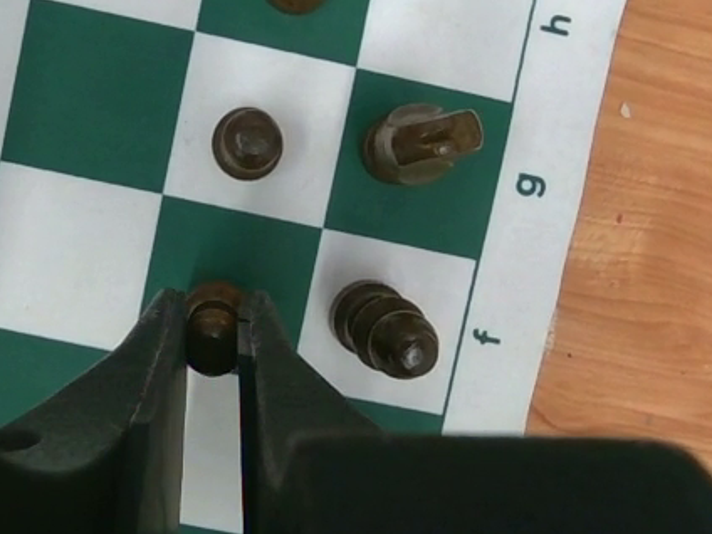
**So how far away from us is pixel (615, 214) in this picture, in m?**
0.180 metres

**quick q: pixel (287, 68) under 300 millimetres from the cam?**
yes

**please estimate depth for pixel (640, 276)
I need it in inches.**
7.2 inches

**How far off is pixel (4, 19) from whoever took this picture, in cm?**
14.5 centimetres

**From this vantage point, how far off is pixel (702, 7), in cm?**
17.8 centimetres

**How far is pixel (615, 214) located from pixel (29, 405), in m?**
0.143 metres

